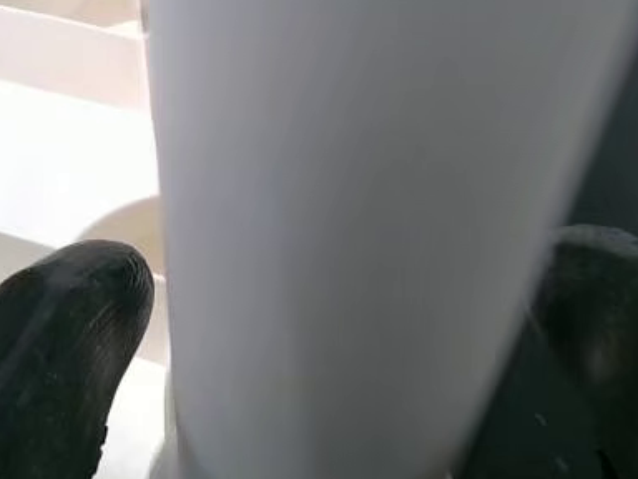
From the lens, the point at (595, 293) is about 8.5 cm away.
The straight-line distance between the point at (595, 293) and the point at (627, 441) is 1.7 cm.
The point at (627, 441) has a depth from the camera of 7.7 cm.
